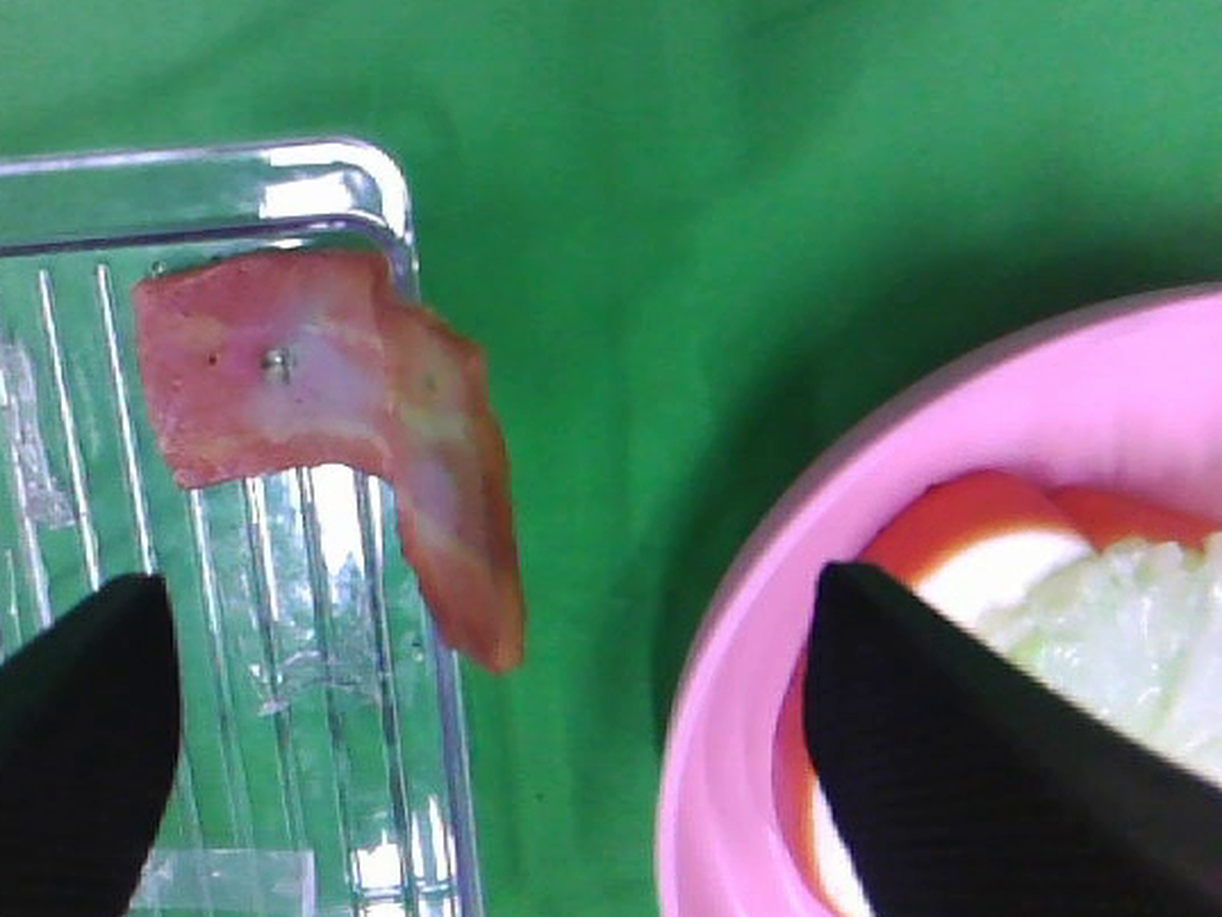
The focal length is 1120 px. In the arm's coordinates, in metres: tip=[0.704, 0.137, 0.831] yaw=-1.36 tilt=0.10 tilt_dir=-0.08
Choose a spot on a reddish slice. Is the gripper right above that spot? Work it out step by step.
Reddish slice: pixel (283, 358)
Going straight down, the gripper lands at: (484, 594)
Offset right in the picture ≈ -0.035 m
Offset up in the picture ≈ 0.004 m
Picture right, in the arm's axes = (cos(yaw), sin(yaw)) = (cos(-1.36), sin(-1.36)) = (0.209, -0.978)
Picture up, in the arm's axes = (-sin(yaw), cos(yaw)) = (0.978, 0.209)
Move = offset right × picture right + offset up × picture up = -0.035 × (0.209, -0.978) + 0.004 × (0.978, 0.209) = (-0.003, 0.035) m
New position = tip + move = (0.704, 0.137) + (-0.003, 0.035) = (0.701, 0.172) m
Distance to move = √((-0.003)² + 0.035²) = 0.035 m
Lined up (within 0.02 m)? 0.035 ≥ 0.02, so no
